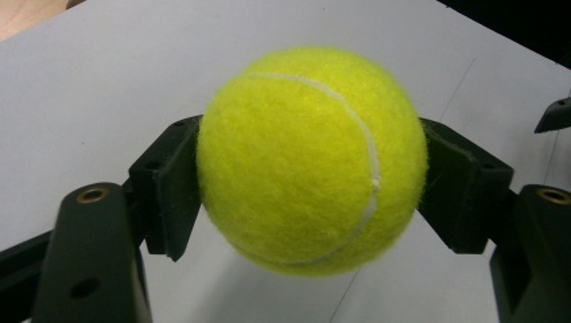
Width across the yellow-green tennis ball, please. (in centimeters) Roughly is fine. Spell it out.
Seven centimetres
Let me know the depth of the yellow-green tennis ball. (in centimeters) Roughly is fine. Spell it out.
Seven centimetres
